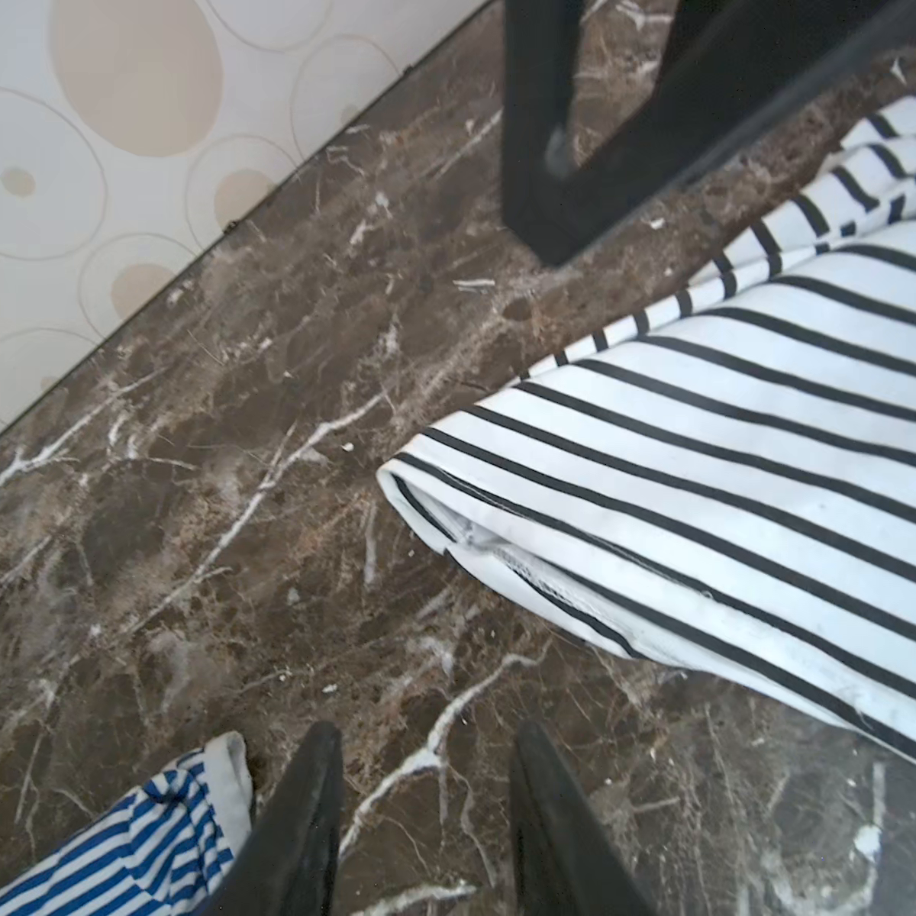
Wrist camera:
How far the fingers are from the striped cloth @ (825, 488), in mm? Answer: 189 mm
